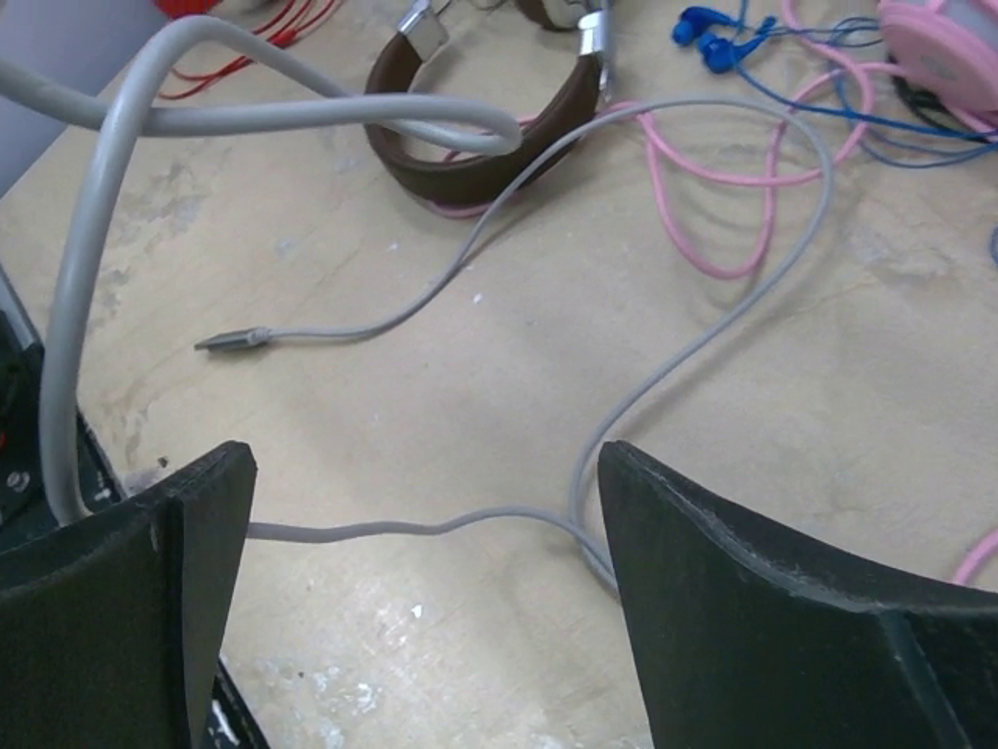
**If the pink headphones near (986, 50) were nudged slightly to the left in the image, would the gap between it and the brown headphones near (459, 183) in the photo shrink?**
Yes.

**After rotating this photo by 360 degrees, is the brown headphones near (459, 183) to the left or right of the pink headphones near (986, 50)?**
Left.

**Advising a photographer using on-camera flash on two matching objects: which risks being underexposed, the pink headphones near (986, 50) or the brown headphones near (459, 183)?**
The brown headphones.

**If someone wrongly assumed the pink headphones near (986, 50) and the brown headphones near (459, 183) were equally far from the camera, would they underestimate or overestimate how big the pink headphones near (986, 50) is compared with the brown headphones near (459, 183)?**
Overestimate.

